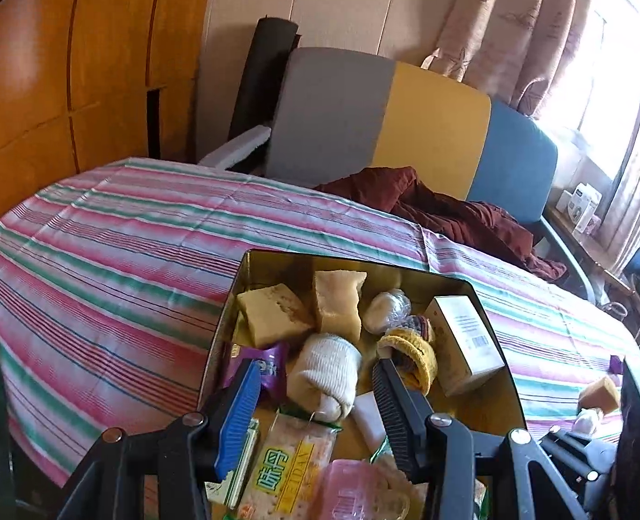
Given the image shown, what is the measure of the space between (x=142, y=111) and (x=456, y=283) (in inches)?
45.28

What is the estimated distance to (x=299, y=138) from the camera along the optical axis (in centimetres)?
96.1

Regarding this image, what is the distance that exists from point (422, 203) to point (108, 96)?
1.013 meters

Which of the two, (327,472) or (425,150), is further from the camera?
(425,150)

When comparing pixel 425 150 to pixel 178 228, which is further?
pixel 425 150

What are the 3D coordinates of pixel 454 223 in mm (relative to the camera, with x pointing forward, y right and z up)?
(588, 302, 89)

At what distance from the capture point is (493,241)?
0.576m

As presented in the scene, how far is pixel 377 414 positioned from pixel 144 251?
355 mm

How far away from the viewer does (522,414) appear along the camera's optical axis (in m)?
0.183

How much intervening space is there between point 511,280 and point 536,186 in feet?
2.386

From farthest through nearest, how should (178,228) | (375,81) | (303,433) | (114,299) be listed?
1. (375,81)
2. (178,228)
3. (114,299)
4. (303,433)

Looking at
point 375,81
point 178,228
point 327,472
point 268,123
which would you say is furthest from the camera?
point 268,123

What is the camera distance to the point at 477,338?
0.250 meters

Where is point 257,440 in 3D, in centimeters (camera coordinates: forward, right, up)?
(18.5, -4.9, -14.0)

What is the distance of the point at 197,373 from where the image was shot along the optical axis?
0.755 ft

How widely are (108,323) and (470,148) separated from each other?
3.625ft

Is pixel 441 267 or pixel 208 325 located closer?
pixel 208 325

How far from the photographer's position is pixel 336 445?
0.646ft

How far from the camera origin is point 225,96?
3.791 ft

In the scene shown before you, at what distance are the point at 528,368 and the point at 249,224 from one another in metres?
0.467

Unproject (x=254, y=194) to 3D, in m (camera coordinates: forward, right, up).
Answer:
(0.503, -0.120, 0.123)

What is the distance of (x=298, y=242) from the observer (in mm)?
408

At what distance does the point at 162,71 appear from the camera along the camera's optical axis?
2.707 feet
